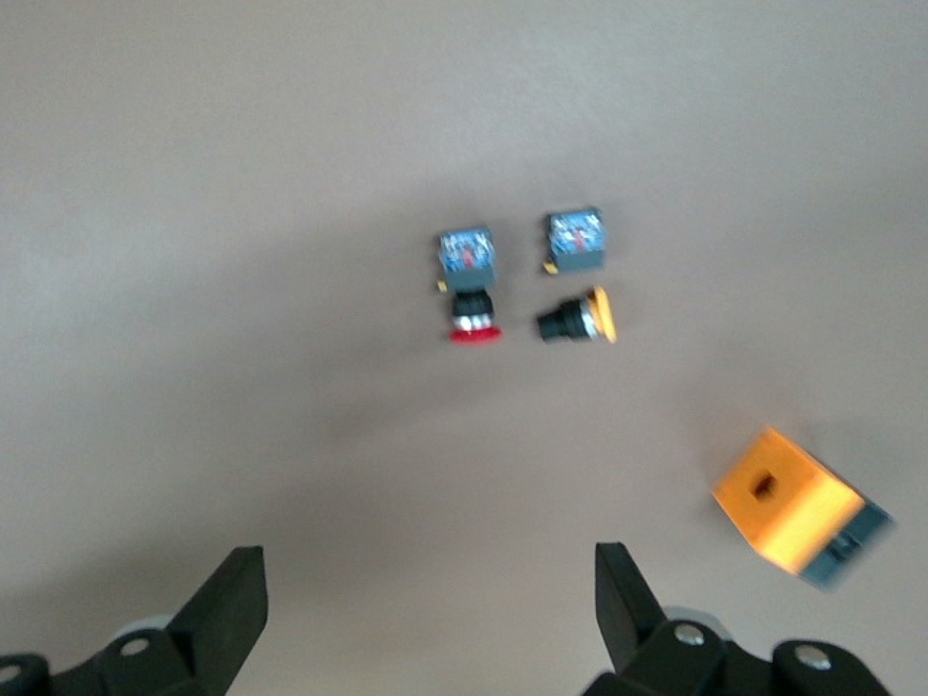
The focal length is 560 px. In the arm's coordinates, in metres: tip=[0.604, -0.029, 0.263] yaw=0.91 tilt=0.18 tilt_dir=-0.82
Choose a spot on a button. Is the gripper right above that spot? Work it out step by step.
Button: at (471, 322)
Going straight down, the gripper lands at: (458, 334)
Error right in the picture ≈ 0.009 m
Error up in the picture ≈ 0.012 m
Picture right, in the arm's axes = (cos(yaw), sin(yaw)) = (cos(0.91), sin(0.91)) = (0.614, 0.790)
Picture up, in the arm's axes = (-sin(yaw), cos(yaw)) = (-0.790, 0.614)
Move = error right × picture right + error up × picture up = 0.009 × (0.614, 0.790) + 0.012 × (-0.790, 0.614) = (-0.004, 0.014) m
Goal = tip + move = (0.604, -0.029) + (-0.004, 0.014) = (0.600, -0.015) m
Length of the move = √((-0.004)² + 0.014²) = 0.015 m
Lined up (within 0.02 m)? 0.015 < 0.02, so yes
